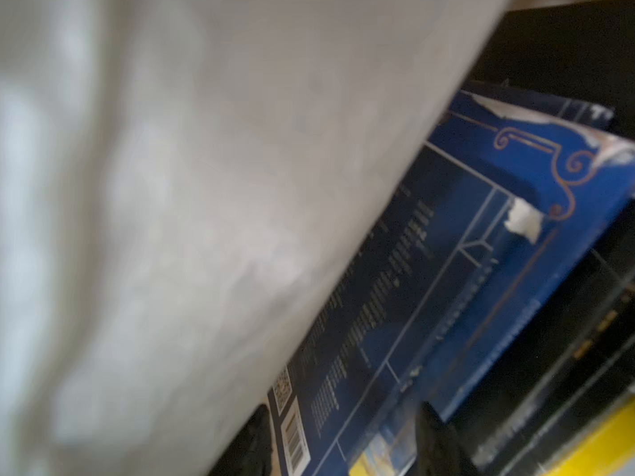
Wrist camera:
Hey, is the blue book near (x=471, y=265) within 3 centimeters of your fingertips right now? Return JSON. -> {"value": false}
